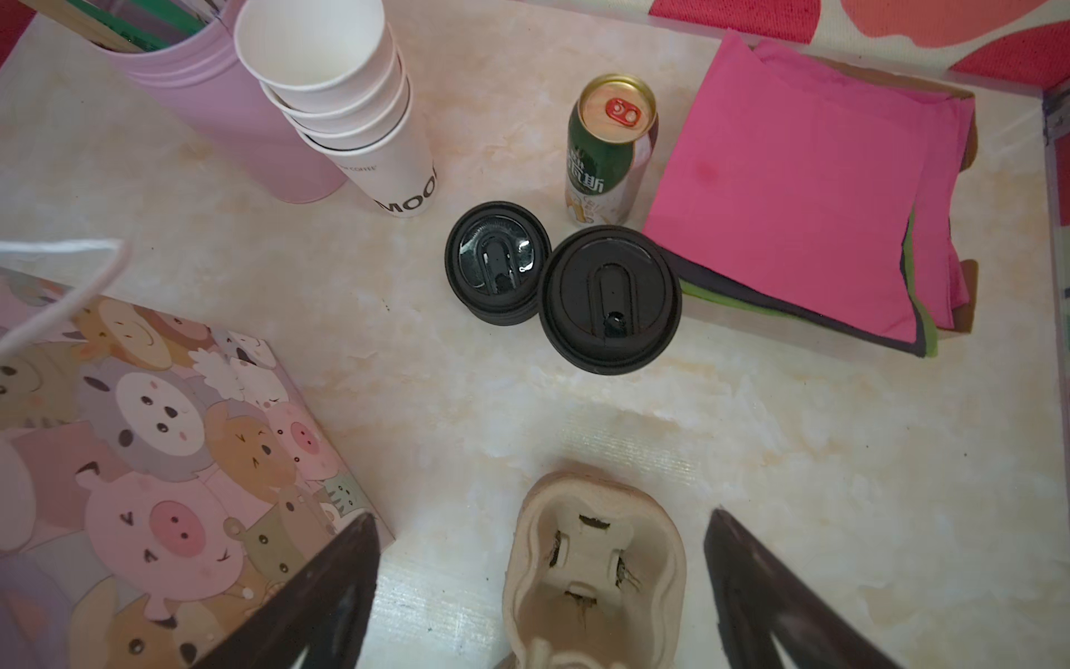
> Depth estimate for the can, please.
a. 63 mm
b. 260 mm
c. 31 mm
d. 128 mm
b.
> From this photo, how wide is the napkins?
a. 112 mm
b. 520 mm
c. 241 mm
d. 52 mm
c.
> What's nearer the camera in this picture, the takeout coffee or the napkins?
a. the takeout coffee
b. the napkins
a.
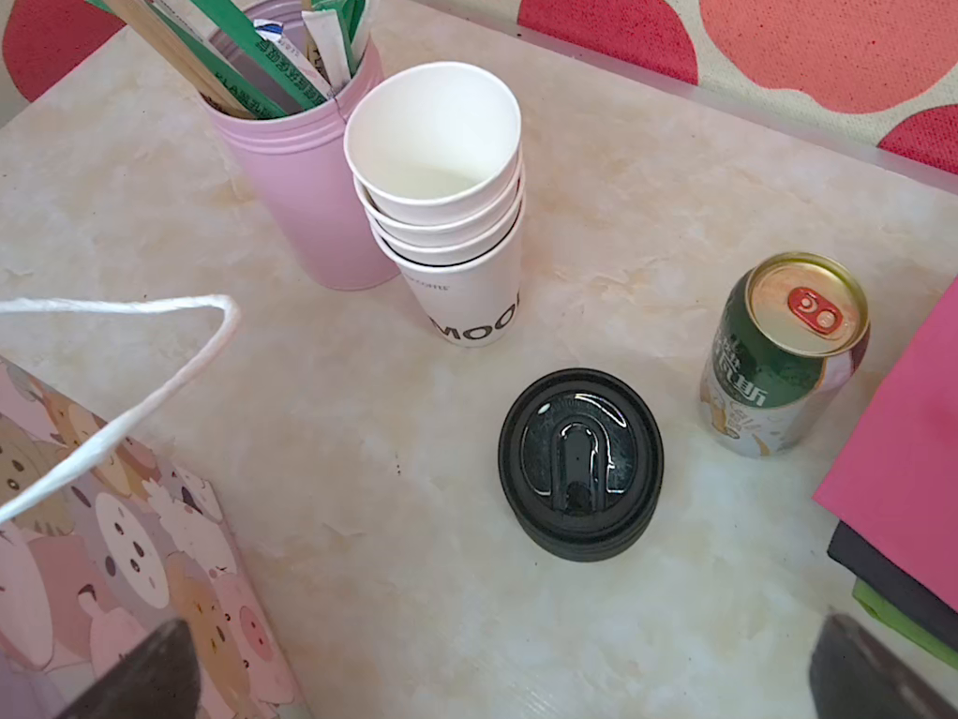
> Depth estimate for the loose black lid, please.
a. 157 mm
b. 674 mm
c. 76 mm
d. 325 mm
d.
> From this photo, how wide is the loose black lid?
a. 87 mm
b. 290 mm
c. 159 mm
d. 531 mm
a.
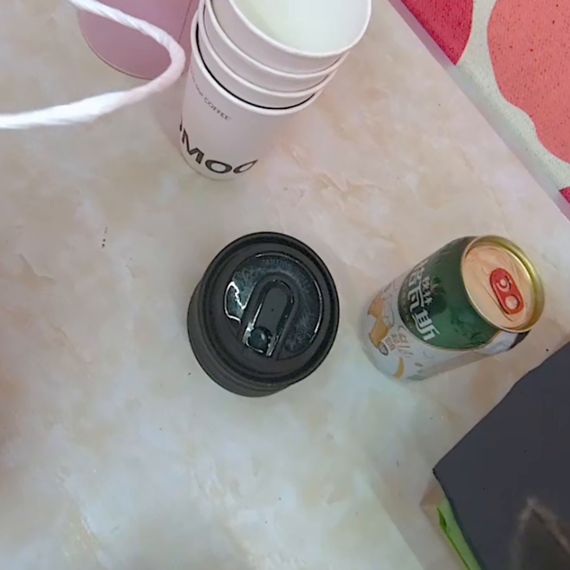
> Depth estimate for the green-and-gold can, please.
a. 95 mm
b. 326 mm
c. 604 mm
d. 176 mm
b.
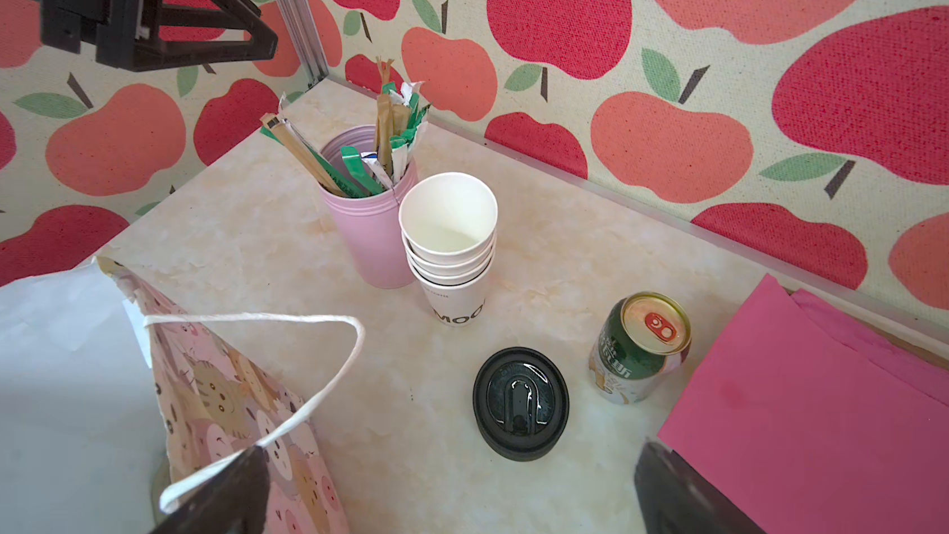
> Depth estimate for the bag, please.
a. 1356 mm
b. 435 mm
c. 768 mm
d. 246 mm
d.
